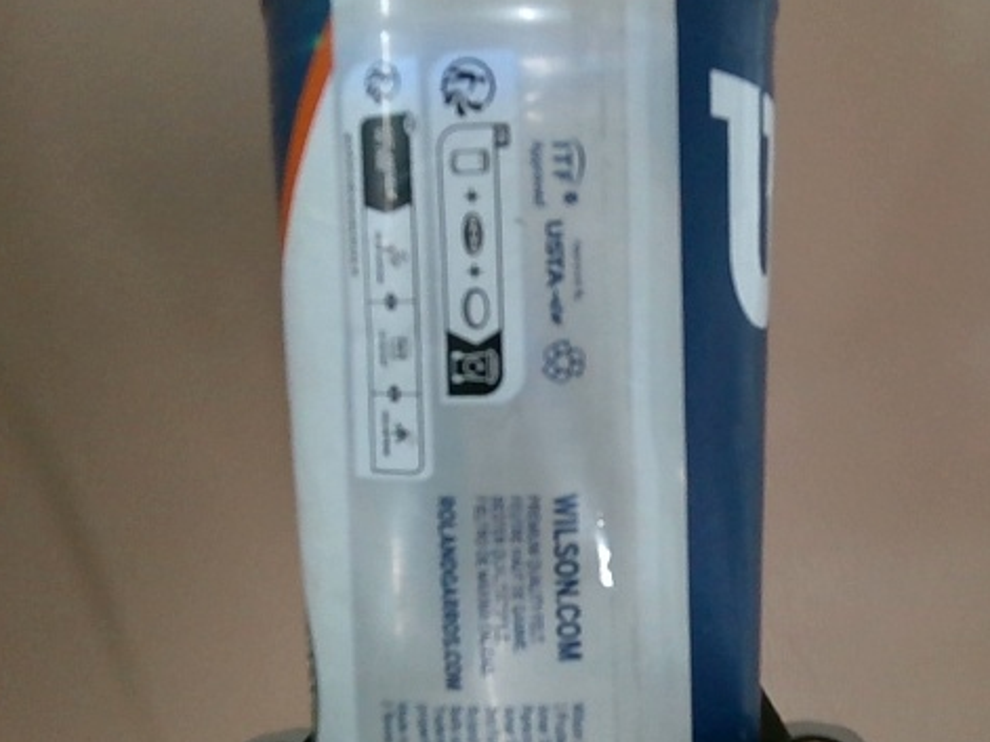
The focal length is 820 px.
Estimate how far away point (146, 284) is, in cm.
28.1
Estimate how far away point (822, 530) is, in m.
0.314
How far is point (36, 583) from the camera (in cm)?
27.7
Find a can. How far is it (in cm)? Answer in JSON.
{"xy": [528, 400], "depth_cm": 8.4}
